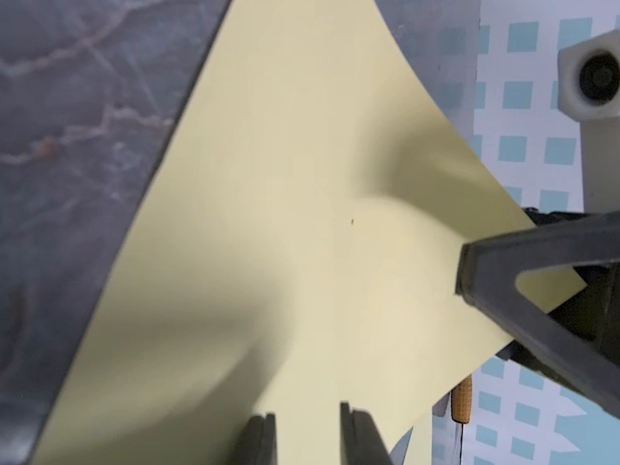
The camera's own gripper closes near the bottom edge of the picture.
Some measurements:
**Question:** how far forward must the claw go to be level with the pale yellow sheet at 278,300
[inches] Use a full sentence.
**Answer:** For the fingertips to be even with the pale yellow sheet at 278,300, the arm must advance 0.6 inches.

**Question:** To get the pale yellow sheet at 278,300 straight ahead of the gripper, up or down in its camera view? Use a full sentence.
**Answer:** Aiming the end effector at the pale yellow sheet at 278,300 requires, in the camera image, a move up.

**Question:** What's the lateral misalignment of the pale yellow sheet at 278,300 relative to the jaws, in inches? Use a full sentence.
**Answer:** In the left-right direction, the pale yellow sheet at 278,300 is displaced from the claw by 0.2 inches left.

